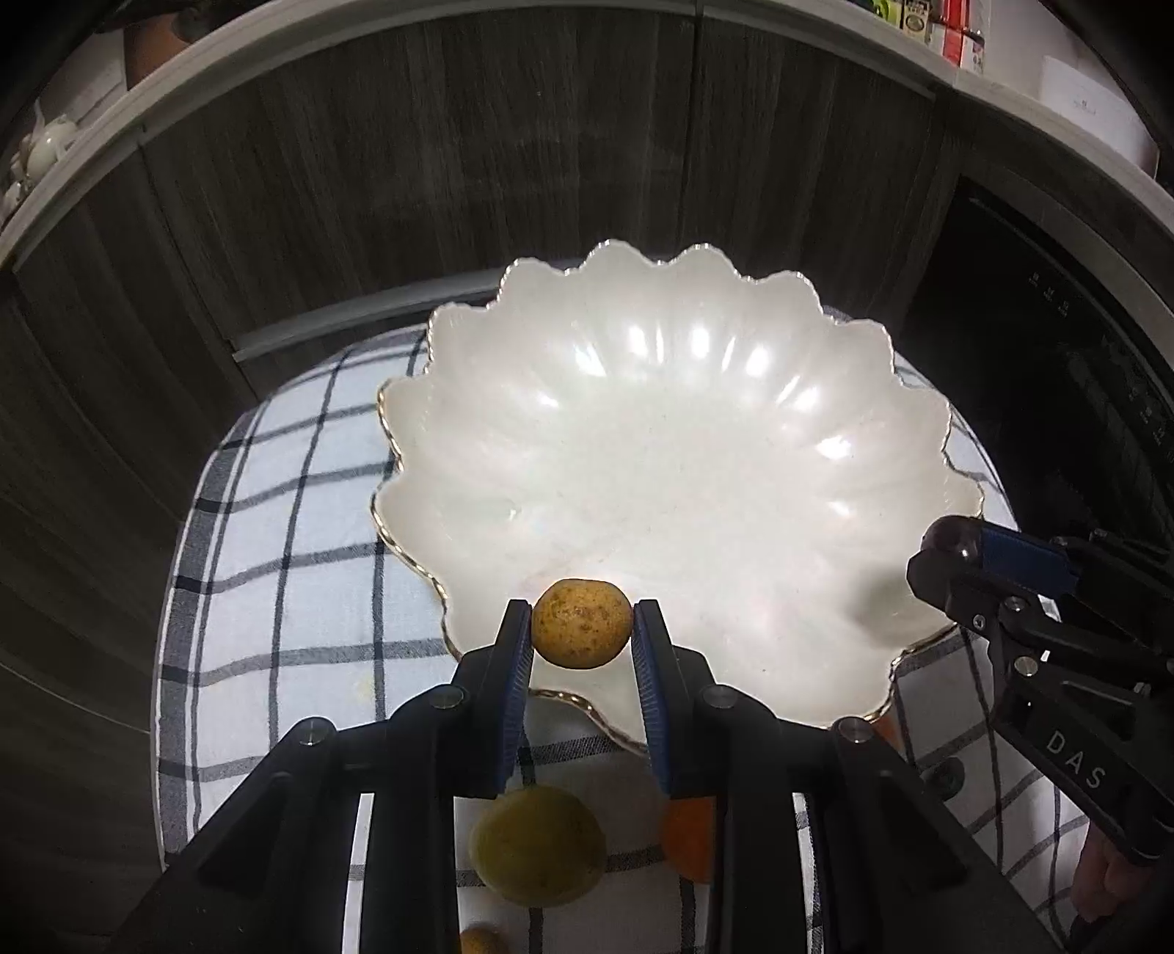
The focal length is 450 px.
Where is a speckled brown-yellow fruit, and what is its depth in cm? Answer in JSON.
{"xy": [580, 627], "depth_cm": 10.7}
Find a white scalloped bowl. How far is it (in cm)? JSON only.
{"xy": [674, 432], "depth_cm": 25.2}
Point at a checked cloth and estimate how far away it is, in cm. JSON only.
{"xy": [291, 617], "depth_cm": 19.1}
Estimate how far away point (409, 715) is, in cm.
6.9
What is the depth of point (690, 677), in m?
0.087
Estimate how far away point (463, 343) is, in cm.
22.6
